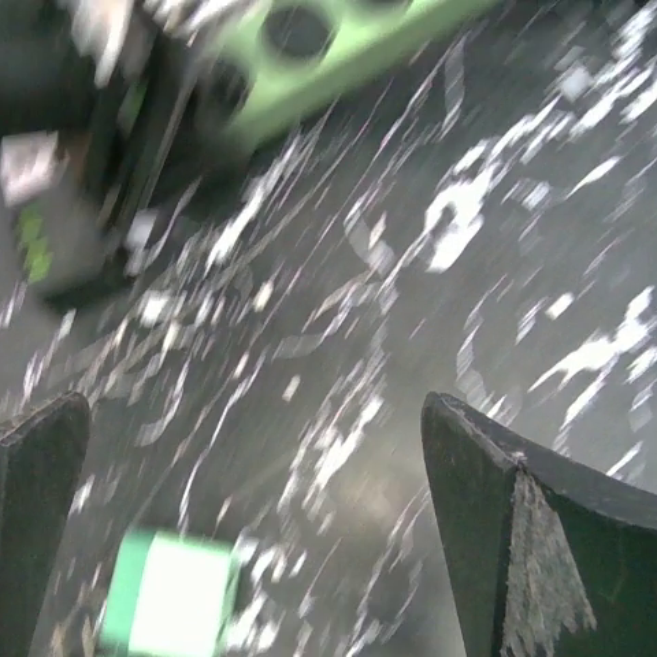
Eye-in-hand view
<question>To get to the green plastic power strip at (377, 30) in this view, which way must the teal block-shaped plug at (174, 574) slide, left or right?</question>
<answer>right</answer>
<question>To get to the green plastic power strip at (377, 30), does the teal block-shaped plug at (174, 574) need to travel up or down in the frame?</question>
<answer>up</answer>
